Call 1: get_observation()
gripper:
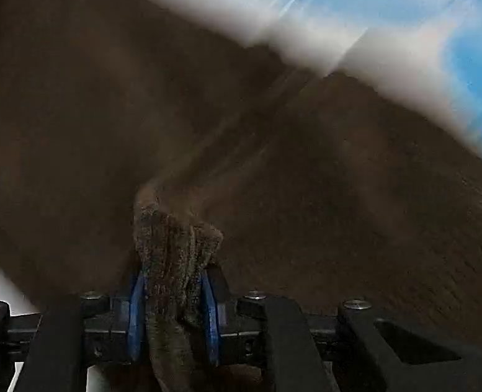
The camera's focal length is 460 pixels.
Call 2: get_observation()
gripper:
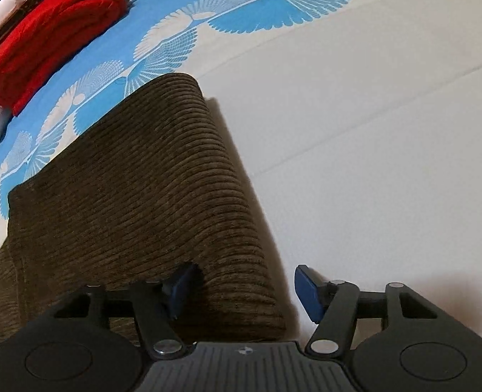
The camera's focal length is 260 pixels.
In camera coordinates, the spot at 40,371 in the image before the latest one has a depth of 2.6 in.
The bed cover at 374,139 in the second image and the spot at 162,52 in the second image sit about 15.5 in from each other.
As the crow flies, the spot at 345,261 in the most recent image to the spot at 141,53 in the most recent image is 20.3 in.
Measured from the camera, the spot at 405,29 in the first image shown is 17.8 in away.
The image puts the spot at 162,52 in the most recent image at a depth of 16.3 in.
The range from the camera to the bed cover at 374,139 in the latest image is 8.2 in.
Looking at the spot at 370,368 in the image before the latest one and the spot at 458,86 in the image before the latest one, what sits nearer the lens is the spot at 370,368 in the image before the latest one.
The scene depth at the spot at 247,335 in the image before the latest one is 3.7 in.
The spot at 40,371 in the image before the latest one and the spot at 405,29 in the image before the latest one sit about 19.1 in from each other.
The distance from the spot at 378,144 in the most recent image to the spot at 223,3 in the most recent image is 17.7 in.
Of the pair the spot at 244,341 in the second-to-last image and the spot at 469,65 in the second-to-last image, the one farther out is the spot at 469,65 in the second-to-last image.
